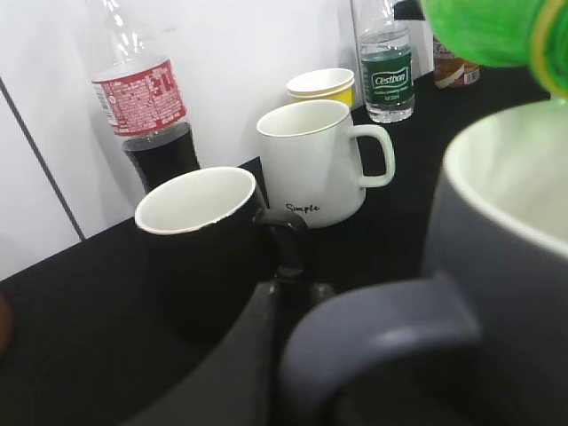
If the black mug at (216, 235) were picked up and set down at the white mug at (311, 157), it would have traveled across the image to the right.
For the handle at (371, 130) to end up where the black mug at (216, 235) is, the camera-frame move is 0.109 m to the left, 0.076 m down and 0.089 m back.
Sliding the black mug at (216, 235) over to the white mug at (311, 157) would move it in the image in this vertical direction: up.
